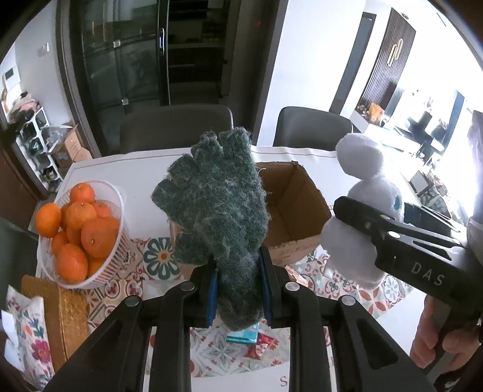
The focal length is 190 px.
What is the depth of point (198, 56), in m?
2.110
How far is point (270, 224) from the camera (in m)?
0.410
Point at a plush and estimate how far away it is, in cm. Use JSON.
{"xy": [353, 253], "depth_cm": 11.1}
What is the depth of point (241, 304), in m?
0.089
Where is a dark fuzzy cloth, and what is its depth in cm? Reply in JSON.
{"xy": [213, 194], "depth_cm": 11.0}
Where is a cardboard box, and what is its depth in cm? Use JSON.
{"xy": [299, 211], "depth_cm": 35.3}
